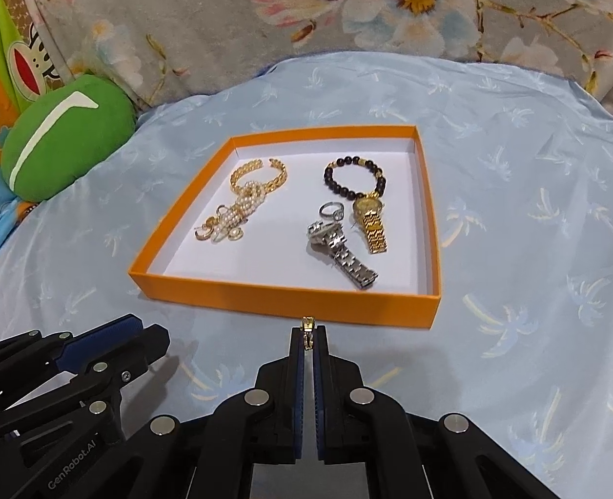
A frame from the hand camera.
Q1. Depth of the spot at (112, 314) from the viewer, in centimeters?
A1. 21.0 cm

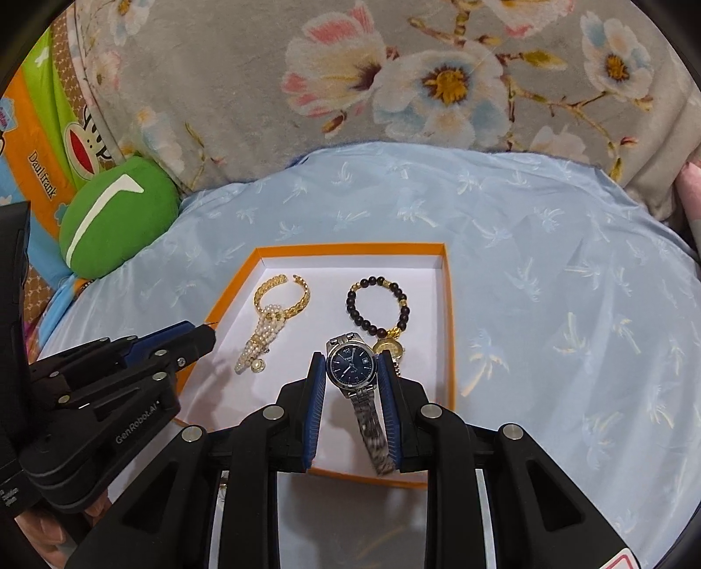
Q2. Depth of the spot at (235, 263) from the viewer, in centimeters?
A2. 33.2 cm

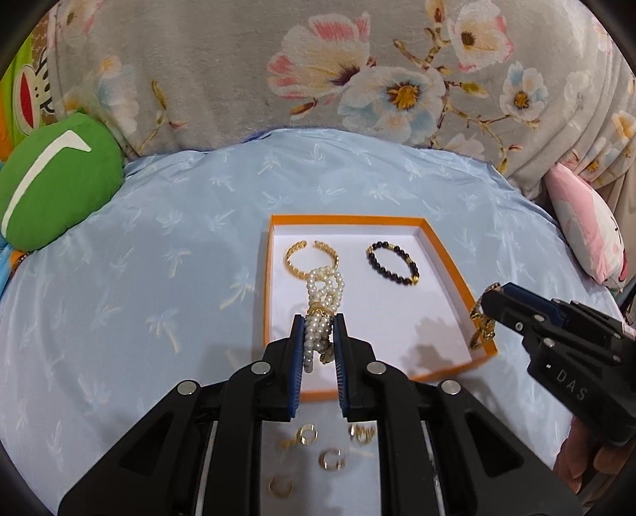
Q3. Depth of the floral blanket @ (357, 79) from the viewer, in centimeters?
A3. 35.8 cm

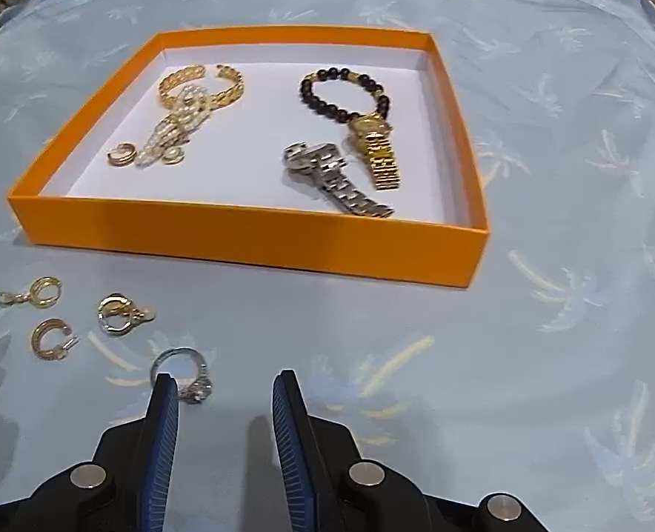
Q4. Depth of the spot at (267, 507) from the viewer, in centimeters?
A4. 12.3 cm

